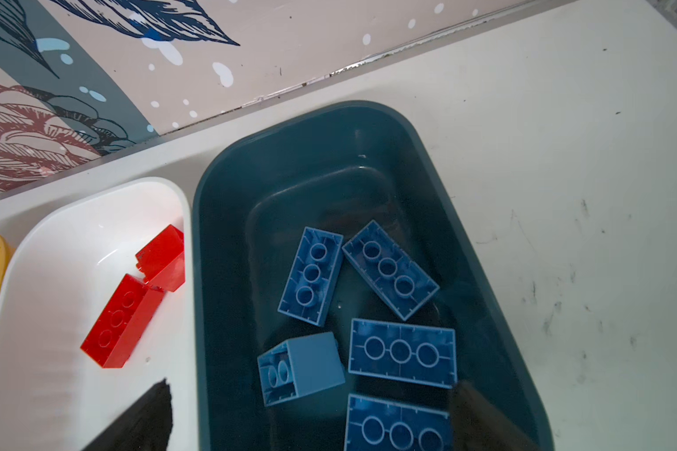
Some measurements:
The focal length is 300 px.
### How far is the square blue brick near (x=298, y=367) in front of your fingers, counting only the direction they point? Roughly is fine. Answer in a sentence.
The axial distance from the jaws to the square blue brick near (x=298, y=367) is 7 cm.

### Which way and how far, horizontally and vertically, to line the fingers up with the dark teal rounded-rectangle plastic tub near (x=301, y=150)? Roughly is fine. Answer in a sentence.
The planar move that aligns the end effector with the dark teal rounded-rectangle plastic tub near (x=301, y=150) is 0 cm to the left and 3 cm up.

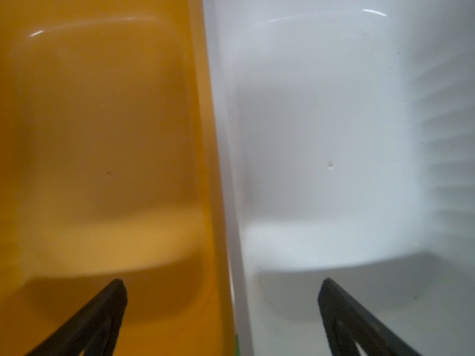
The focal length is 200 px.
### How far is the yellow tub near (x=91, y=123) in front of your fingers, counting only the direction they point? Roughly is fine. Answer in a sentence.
The axial distance from the jaws to the yellow tub near (x=91, y=123) is 9 cm.

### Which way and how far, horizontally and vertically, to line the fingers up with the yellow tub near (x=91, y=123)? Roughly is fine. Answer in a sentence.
The planar move that aligns the end effector with the yellow tub near (x=91, y=123) is 10 cm to the left and 5 cm up.

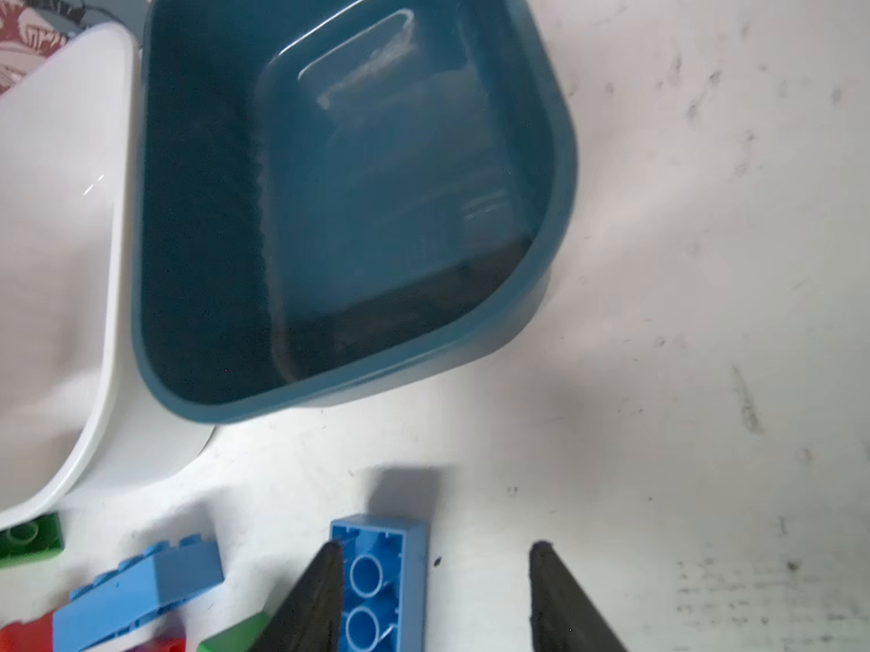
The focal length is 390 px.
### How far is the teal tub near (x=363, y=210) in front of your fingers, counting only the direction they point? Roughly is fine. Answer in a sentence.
The axial distance from the jaws to the teal tub near (x=363, y=210) is 14 cm.

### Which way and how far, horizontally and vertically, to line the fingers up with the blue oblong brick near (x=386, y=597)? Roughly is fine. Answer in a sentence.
The planar move that aligns the end effector with the blue oblong brick near (x=386, y=597) is 2 cm to the left and 5 cm down.

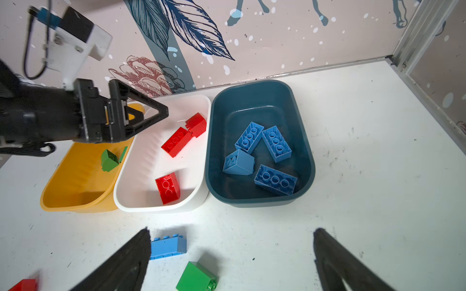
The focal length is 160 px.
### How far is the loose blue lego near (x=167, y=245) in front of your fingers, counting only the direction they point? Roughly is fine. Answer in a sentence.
The axial distance from the jaws to the loose blue lego near (x=167, y=245) is 9 cm.

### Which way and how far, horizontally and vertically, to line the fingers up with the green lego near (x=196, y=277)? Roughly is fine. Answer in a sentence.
The planar move that aligns the end effector with the green lego near (x=196, y=277) is 5 cm to the left and 16 cm down.

